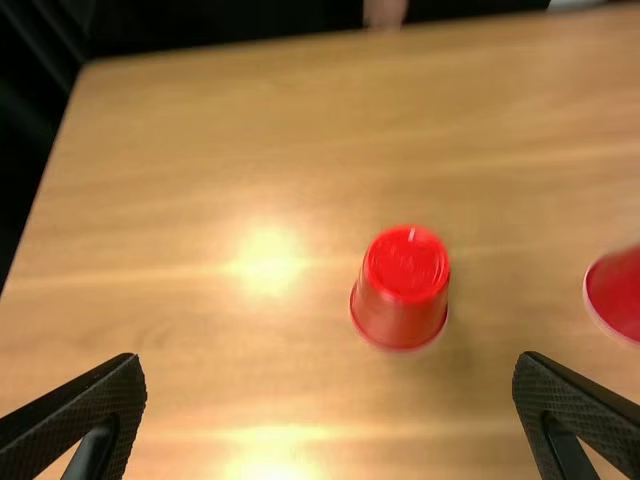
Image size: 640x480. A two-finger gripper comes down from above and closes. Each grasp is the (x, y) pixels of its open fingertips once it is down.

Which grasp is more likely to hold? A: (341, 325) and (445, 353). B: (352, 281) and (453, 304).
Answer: B

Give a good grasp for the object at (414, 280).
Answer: [[349, 278], [457, 303]]

